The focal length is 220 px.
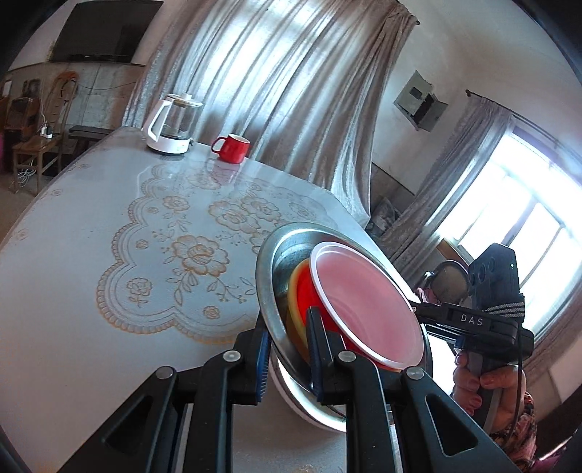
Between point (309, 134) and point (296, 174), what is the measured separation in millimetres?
376

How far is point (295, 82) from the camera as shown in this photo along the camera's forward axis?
1.403m

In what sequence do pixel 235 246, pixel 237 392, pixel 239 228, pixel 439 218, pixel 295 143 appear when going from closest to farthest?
1. pixel 237 392
2. pixel 235 246
3. pixel 239 228
4. pixel 295 143
5. pixel 439 218

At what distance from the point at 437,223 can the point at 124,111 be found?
321.9cm

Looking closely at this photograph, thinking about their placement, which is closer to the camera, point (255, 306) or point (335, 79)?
point (255, 306)

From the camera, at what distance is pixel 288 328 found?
0.116 meters

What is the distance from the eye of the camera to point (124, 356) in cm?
15.7

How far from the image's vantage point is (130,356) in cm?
16.1

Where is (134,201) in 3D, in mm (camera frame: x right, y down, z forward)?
(-277, -95, 322)

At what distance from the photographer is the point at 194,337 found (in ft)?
0.720

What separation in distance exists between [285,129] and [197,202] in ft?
5.235

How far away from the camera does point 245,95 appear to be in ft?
4.583

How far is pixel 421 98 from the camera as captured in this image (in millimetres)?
1760

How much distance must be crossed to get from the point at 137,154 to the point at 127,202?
0.789ft

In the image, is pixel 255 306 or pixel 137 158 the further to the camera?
pixel 137 158

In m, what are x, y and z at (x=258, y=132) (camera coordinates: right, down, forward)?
(-0.256, -1.018, 1.662)

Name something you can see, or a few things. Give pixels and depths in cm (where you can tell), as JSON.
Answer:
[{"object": "yellow bowl", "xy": [294, 291], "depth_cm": 12.7}, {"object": "steel bowl", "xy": [265, 276], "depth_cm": 12.5}, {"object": "glass kettle", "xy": [174, 123]}, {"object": "red mug", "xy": [232, 147], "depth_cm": 64.8}]

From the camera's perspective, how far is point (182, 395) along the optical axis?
6.3cm
